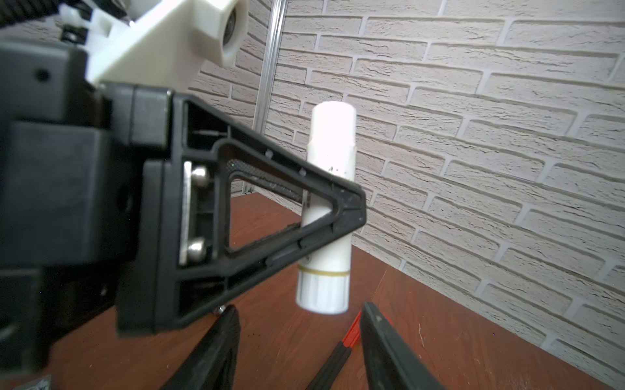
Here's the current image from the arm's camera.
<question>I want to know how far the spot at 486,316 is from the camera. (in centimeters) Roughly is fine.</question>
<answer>54 centimeters.</answer>
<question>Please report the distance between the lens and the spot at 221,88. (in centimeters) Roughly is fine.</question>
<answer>67 centimeters.</answer>
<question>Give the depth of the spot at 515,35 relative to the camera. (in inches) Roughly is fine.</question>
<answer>18 inches.</answer>
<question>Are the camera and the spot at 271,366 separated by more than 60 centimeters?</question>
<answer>No.</answer>
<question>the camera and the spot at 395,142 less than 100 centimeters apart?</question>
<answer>Yes.</answer>
